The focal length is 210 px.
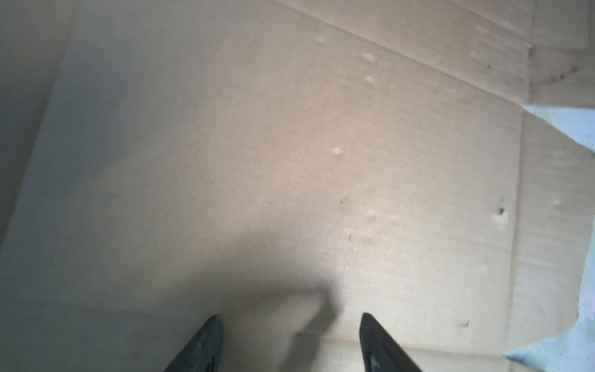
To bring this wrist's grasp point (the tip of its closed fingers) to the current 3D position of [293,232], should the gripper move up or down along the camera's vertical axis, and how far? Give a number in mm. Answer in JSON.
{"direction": "up", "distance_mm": 36}

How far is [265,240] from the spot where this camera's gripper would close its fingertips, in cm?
3.7

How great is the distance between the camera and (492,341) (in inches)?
5.09

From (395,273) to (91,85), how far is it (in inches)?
6.98

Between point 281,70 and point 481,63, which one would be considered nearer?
point 281,70

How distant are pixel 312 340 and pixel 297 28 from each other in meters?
0.159

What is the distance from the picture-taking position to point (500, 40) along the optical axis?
0.494 feet

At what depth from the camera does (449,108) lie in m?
0.136

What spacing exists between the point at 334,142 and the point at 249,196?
0.055 meters

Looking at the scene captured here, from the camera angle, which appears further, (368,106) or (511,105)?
(511,105)

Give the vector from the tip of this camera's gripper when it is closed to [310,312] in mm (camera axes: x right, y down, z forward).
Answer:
(12, 2, 14)

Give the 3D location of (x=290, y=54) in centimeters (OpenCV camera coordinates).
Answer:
(0.1, -7.8, 11.7)

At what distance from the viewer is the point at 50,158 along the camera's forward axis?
91 mm

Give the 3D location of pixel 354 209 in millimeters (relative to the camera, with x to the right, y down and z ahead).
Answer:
(37, 4, 117)

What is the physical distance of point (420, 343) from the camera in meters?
0.119

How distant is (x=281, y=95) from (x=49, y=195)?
114mm

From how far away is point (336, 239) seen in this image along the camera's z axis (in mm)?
114

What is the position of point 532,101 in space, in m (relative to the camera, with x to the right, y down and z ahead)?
(0.177, -0.069, 0.153)

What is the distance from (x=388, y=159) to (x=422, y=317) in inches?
3.46

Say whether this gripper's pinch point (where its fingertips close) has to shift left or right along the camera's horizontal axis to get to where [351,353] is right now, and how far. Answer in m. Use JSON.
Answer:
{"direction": "right", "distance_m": 0.034}

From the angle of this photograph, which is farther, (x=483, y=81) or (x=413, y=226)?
(x=483, y=81)

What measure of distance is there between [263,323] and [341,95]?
0.401ft

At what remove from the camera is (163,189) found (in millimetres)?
99

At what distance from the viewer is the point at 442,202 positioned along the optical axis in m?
0.129

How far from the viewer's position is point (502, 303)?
0.133 metres
